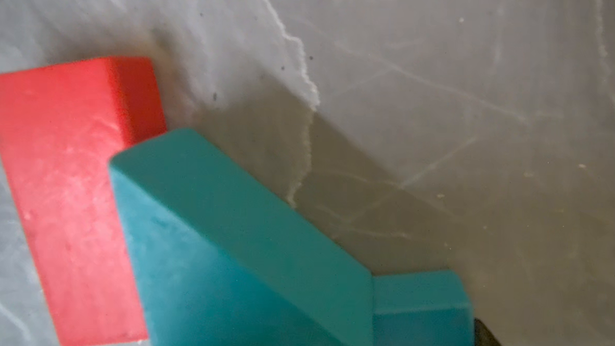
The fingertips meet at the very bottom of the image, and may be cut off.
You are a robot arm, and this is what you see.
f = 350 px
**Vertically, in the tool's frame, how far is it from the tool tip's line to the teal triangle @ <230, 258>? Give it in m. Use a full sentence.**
The vertical component of the teal triangle @ <230, 258>'s offset from the gripper axis, in the wrist image, is 0.043 m up.

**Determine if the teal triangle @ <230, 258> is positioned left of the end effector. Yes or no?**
yes

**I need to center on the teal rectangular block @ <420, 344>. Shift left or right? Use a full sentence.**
To line up with the teal rectangular block @ <420, 344>, the gripper must shift right.

